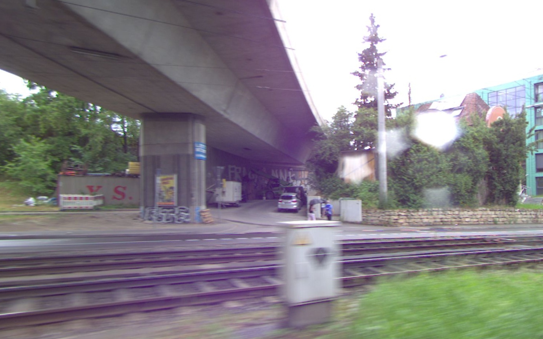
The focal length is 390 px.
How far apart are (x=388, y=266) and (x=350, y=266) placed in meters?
0.89

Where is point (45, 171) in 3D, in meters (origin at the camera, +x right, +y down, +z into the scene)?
(-21.73, 0.18, 37.92)

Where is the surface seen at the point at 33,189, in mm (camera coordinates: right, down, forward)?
(-21448, 1751, 35489)

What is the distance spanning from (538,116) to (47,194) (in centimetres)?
5769

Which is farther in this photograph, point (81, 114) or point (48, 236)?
point (81, 114)

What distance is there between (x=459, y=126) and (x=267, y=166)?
2943cm

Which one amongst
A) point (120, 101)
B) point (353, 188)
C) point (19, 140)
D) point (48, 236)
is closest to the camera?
point (48, 236)

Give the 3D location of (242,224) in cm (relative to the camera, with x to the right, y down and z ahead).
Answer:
(-170, 310, 2256)

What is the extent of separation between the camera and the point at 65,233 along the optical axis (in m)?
16.0

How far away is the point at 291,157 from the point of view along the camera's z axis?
53887mm

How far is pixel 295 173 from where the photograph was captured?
58490 mm

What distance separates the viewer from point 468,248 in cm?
1128

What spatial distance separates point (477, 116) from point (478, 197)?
7366 millimetres

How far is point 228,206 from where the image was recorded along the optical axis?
3553 cm

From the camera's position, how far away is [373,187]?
30.4m

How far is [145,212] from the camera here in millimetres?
23919

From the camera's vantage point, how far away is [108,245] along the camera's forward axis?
39.5ft

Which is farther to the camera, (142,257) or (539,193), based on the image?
(539,193)

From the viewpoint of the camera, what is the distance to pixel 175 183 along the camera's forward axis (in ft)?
77.7

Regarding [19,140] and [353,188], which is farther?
[19,140]

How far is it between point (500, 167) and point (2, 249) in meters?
35.8

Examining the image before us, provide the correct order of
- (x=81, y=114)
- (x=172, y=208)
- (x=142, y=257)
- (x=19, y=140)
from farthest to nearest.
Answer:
1. (x=81, y=114)
2. (x=19, y=140)
3. (x=172, y=208)
4. (x=142, y=257)

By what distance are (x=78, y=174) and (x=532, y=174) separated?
172 feet
